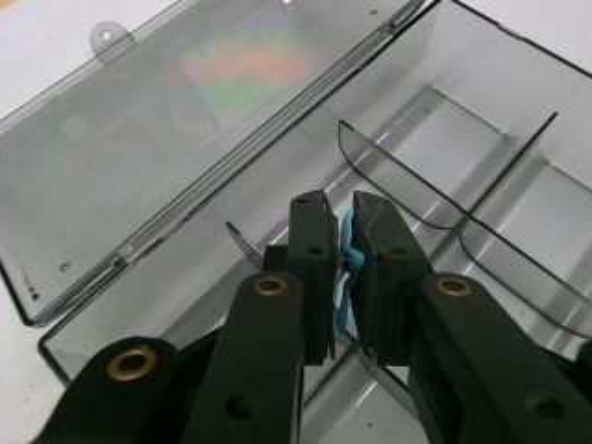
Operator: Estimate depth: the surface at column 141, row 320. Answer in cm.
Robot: 15.0
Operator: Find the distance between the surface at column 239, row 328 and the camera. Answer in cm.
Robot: 6.4
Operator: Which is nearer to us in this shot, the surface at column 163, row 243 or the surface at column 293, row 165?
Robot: surface at column 163, row 243
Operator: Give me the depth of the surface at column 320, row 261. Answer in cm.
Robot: 8.1
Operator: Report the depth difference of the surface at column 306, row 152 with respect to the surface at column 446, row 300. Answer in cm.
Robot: 8.7
